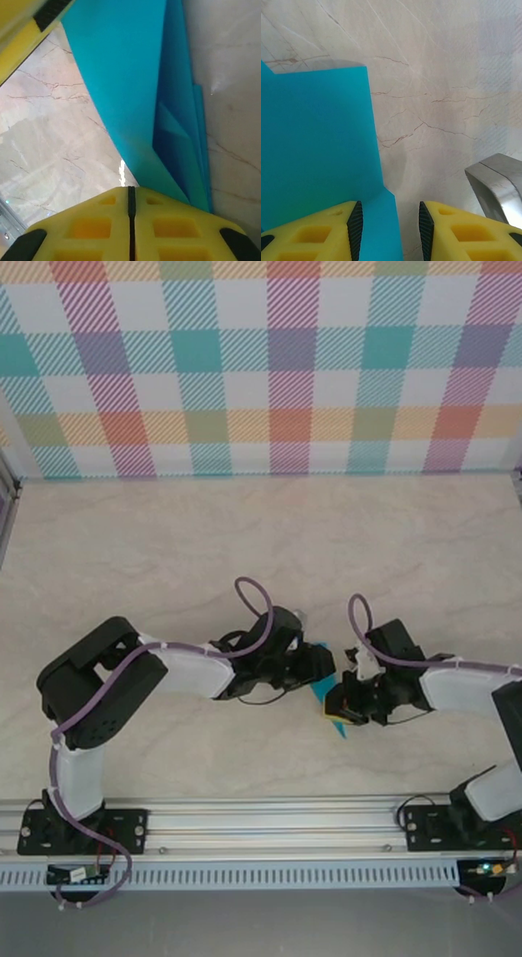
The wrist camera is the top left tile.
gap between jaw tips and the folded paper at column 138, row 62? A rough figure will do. About 2 inches.
